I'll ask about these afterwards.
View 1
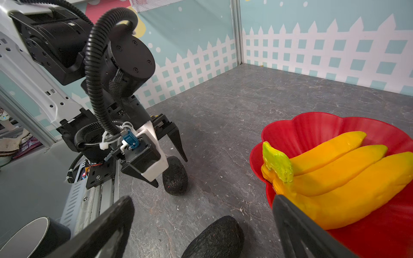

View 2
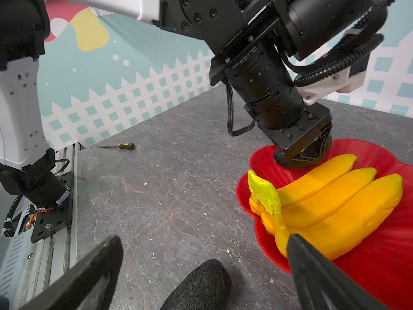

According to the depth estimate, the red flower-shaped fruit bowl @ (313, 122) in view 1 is thirty-one centimetres from the camera.
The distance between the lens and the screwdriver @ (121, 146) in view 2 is fifty-five centimetres.
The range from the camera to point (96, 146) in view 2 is sixty centimetres.
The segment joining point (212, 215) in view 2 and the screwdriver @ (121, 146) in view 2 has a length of thirty-nine centimetres.
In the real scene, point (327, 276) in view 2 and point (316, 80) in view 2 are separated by eighteen centimetres, point to point.
